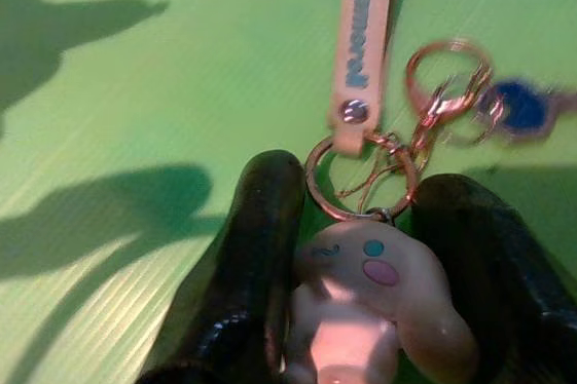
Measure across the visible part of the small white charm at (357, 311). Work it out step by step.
Actual size: about 3.0 cm
Edge pixels: (293, 307), (462, 318)
Size in the image = sqrt((462 - 293)^2 + (318 - 307)^2) = 169 px
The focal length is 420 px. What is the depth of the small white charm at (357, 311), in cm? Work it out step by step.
Depth = focal length * actual size / size in the image = 420 * 3.0 / 169 = 7.5 cm
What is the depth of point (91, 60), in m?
0.140
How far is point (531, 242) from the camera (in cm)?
6.9
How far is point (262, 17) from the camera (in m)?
0.135
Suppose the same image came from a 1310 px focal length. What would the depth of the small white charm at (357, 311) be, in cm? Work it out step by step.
Depth = focal length * actual size / size in the image = 1310 * 3.0 / 169 = 23.3 cm
